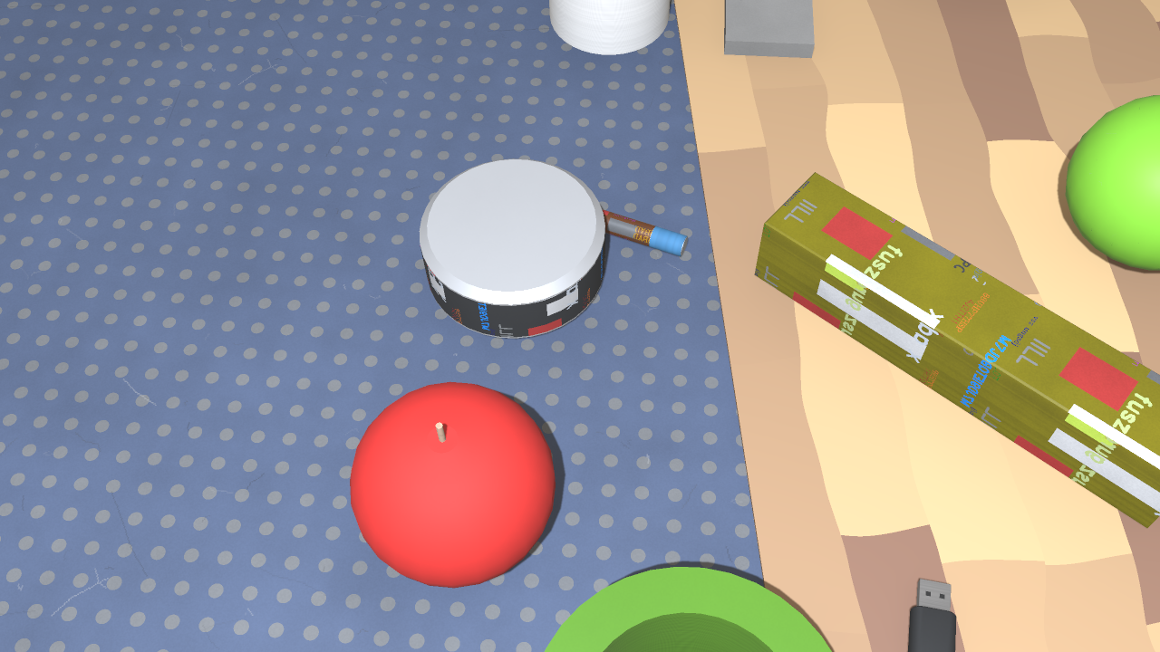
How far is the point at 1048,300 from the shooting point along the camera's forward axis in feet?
1.721

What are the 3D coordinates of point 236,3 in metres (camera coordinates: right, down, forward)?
(-0.198, -0.186, 0.652)

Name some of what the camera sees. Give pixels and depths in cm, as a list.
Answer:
- battery (644, 234): 54.1 cm
- USB stick (932, 619): 43.2 cm

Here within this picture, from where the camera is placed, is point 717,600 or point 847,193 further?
point 847,193

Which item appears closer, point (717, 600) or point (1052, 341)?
point (717, 600)

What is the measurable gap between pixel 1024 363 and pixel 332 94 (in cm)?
37.6

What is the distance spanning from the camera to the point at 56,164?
0.586 metres

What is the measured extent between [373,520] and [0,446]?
197 mm

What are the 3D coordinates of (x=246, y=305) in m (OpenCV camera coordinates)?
(-0.157, -0.010, 0.534)

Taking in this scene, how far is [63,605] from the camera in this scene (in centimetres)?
45.4

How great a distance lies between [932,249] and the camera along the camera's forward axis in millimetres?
492

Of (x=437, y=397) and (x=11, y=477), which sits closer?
(x=437, y=397)

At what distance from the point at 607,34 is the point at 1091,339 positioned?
29.3cm

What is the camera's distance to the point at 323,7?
64.9 cm

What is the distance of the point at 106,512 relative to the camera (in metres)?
0.476

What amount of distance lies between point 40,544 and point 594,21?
1.212ft

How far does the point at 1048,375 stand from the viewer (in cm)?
45.6

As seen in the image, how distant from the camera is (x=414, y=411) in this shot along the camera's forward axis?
0.420 metres
